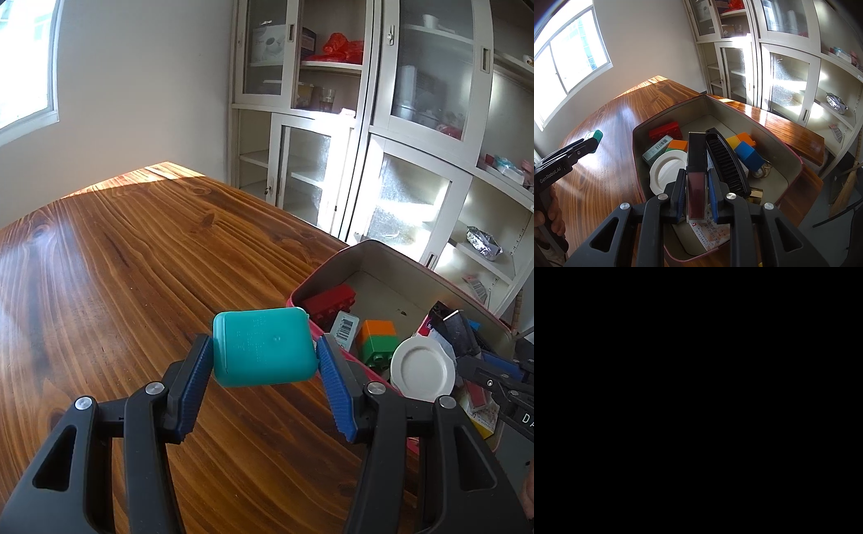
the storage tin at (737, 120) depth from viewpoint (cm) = 21.6
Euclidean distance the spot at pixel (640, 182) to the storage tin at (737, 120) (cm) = 18.4
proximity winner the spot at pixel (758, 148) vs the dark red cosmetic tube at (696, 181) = dark red cosmetic tube at (696, 181)
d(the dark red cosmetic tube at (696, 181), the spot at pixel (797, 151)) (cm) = 64.9
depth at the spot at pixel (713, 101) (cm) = 25.2
